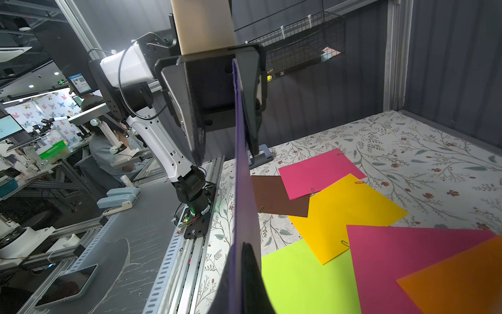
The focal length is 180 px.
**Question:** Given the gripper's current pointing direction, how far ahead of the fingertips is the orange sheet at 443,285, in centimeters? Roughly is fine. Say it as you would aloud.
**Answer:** Nine centimetres

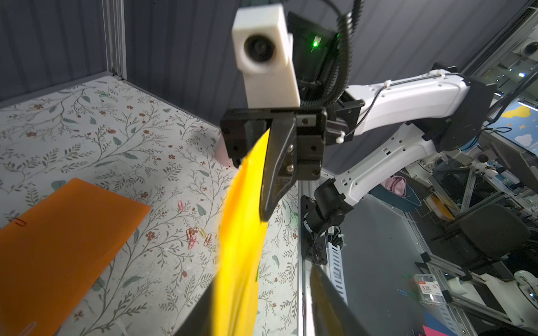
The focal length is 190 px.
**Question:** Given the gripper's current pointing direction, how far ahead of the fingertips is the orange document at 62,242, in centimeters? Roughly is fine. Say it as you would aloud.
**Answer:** Fifteen centimetres

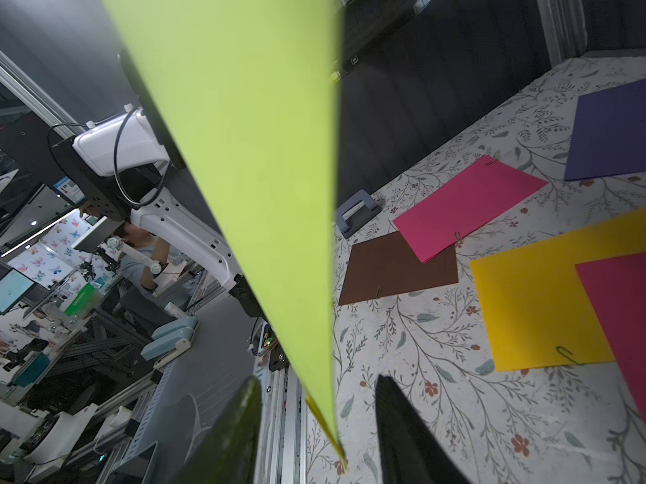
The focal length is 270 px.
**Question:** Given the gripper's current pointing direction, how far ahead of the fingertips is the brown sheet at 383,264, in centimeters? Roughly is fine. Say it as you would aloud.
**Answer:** Thirty-six centimetres

